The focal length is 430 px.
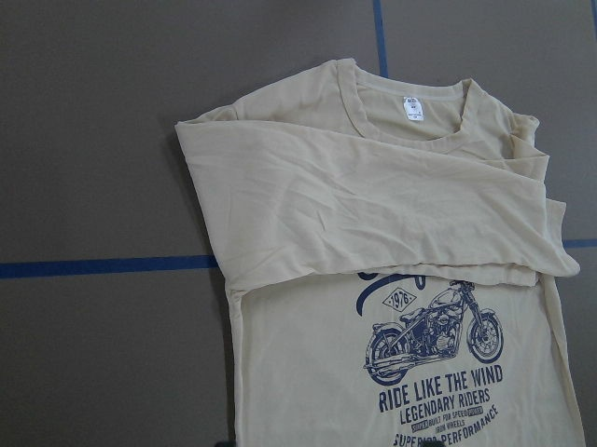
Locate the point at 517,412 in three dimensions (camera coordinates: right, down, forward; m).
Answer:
(0.228, 0.195, 0.453)

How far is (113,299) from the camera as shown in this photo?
1.006 ft

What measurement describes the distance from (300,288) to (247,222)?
0.245 ft

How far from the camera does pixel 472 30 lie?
0.517 metres

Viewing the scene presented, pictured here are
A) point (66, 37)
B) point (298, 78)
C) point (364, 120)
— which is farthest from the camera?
point (364, 120)

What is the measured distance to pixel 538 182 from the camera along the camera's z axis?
1.618ft

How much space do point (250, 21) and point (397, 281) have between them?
0.275 metres

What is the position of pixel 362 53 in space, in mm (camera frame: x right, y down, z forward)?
(64, -175, 439)

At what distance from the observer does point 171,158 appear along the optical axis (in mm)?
340

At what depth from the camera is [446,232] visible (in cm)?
44.7

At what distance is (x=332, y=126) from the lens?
0.409 meters

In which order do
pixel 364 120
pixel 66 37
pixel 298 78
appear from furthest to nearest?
pixel 364 120 > pixel 298 78 > pixel 66 37

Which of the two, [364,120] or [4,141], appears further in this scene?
[364,120]

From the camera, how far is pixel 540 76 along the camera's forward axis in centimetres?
56.1

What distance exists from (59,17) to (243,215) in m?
0.200

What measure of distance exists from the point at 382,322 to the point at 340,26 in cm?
29.2

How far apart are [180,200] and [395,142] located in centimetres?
22.4

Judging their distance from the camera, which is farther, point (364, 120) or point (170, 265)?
point (364, 120)

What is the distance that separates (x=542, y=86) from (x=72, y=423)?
0.624 meters

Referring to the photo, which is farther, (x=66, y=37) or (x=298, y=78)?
(x=298, y=78)

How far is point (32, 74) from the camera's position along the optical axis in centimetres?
30.5

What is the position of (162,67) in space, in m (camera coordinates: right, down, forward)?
(-0.109, -0.127, 0.347)

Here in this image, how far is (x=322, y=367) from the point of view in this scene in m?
0.366
